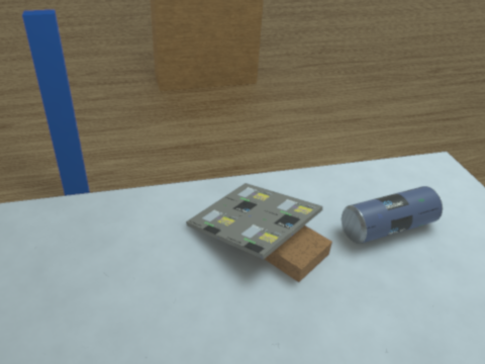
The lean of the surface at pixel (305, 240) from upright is 90 deg.
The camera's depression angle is 38 deg.
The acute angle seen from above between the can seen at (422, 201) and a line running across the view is 24 deg.
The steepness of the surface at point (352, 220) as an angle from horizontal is 90 deg.
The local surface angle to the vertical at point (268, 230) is 75 deg.
